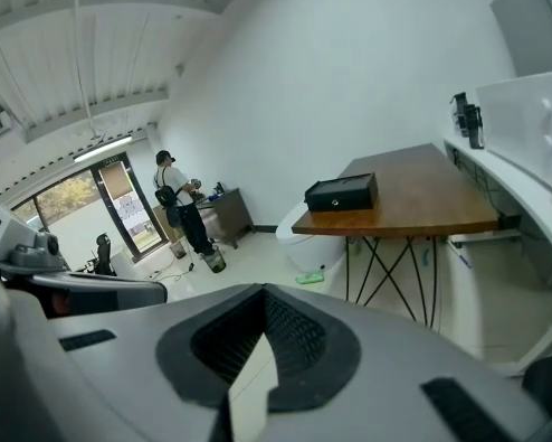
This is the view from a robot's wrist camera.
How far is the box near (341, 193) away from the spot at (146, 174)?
14.5 feet
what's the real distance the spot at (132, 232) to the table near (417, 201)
15.7 feet
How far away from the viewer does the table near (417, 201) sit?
1.4 feet
